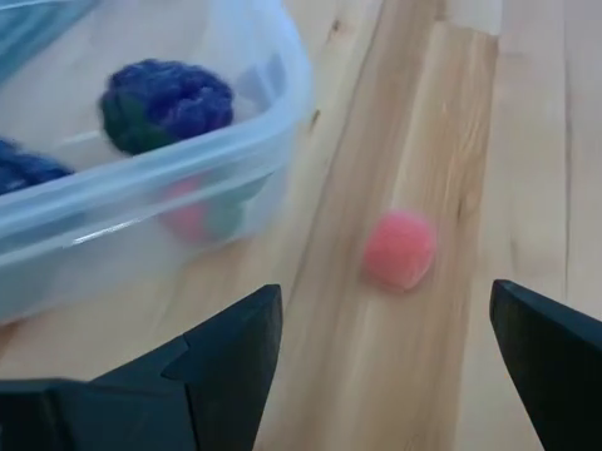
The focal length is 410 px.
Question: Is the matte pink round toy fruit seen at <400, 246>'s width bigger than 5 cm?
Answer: no

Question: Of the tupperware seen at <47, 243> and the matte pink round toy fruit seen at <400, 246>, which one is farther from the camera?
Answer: The matte pink round toy fruit is further.

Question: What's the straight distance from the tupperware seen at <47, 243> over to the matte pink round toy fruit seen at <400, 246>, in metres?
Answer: It comes to 0.119 m.

